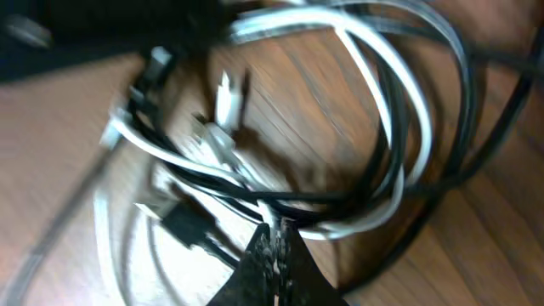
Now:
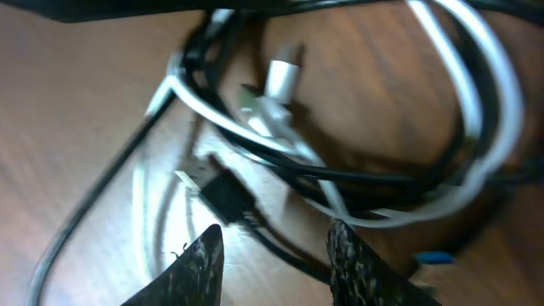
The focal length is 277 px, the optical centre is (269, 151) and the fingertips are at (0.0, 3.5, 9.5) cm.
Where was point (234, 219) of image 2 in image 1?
[195, 241]
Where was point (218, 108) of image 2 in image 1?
[165, 146]
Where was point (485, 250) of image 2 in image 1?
[421, 249]
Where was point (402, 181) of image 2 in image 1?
[334, 199]
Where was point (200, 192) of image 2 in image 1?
[158, 221]
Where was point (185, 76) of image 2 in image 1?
[131, 120]
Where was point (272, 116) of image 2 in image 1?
[219, 145]
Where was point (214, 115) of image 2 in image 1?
[162, 153]
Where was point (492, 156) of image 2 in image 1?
[416, 167]
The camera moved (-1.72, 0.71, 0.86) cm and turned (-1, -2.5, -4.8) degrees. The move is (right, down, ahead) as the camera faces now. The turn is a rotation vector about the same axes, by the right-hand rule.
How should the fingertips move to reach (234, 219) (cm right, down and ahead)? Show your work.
Match in image 1: (195, 241)
Lens distortion: small
Corrected for the turn = (195, 241) rotated by (1, 2.5, 4.8) degrees = (201, 229)
Shift in x = 201 - 234 = -33 px
Pixels from centre = 201 - 269 = -68 px
Depth = (focal length × move right - pixels from centre × move ahead) / shift = (277 × (-1.72) - (-68) × 0.86) / (-33) = (-476.44 - (-58.48)) / (-33) = -417.96 / (-33) = 12.7 cm
Right of the camera = (x - centre x) × depth / focal length = (234 - 269) × 12.7 / 277 = -1.6 cm
Down from the camera = (y - centre y) × depth / focal length = (219 - 151) × 12.7 / 277 = 3.1 cm
Offset = (right, down, depth) - fingertips = (-1.6, 3.1, 12.7) - (0.0, 3.5, 9.5) = (-1.6, -0.4, 3.2) cm
Between the fingers? no
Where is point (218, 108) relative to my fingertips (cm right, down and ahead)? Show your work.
Match in image 1: (165, 146)
Lens distortion: small
Corrected for the turn = (165, 146) rotated by (1, 2.5, 4.8) degrees = (179, 133)
Shift in x = 179 - 218 = -39 px
Pixels from centre = 179 - 269 = -90 px
Depth = (focal length × move right - pixels from centre × move ahead) / shift = (277 × (-1.72) - (-90) × 0.86) / (-39) = (-476.44 - (-77.4)) / (-39) = -399.04 / (-39) = 10.2 cm
Right of the camera = (x - centre x) × depth / focal length = (218 - 269) × 10.2 / 277 = -1.9 cm
Down from the camera = (y - centre y) × depth / focal length = (108 - 151) × 10.2 / 277 = -1.6 cm
Offset = (right, down, depth) - fingertips = (-1.9, -1.6, 10.2) - (0.0, 3.5, 9.5) = (-1.9, -5.1, 0.7) cm
Between the fingers? no
